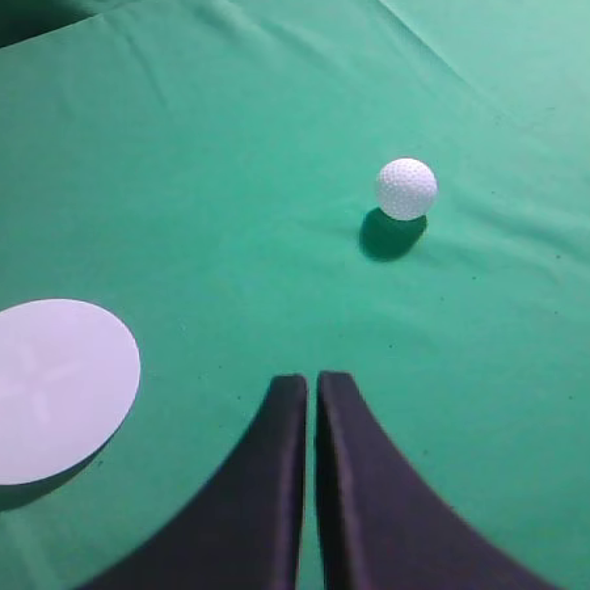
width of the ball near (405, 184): 3.8 centimeters
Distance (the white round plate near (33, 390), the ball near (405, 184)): 25.3 centimeters
